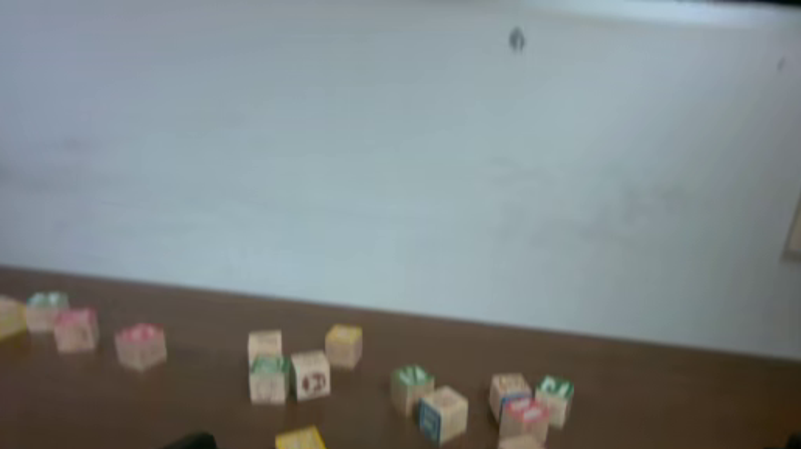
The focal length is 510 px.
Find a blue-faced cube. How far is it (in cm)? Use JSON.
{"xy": [440, 404], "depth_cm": 42.5}
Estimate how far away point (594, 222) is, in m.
0.60
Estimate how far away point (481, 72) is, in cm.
55.2
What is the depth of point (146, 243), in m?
0.66
